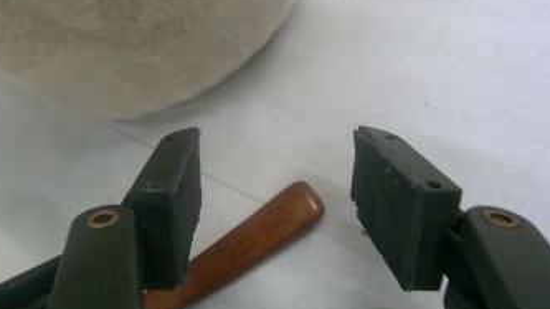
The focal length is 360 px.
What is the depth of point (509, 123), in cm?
12.4
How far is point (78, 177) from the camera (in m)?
0.167
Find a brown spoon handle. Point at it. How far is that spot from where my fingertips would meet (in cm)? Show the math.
Where the fingertips would meet: pixel (273, 156), depth ~ 11.2 cm
Brown spoon handle: pixel (293, 212), depth ~ 12.4 cm
Ahead = object depth - fingertip depth = 12.4 - 11.2 = 1.2 cm
Right of the fingertips ~ 0.8 cm
Down from the fingertips ~ 2.0 cm
Total distance = sqrt(ahead**2 + right**2 + down**2) = sqrt(1.2**2 + 0.8**2 + 2.0**2) = 2.5 cm
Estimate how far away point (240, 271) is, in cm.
12.3
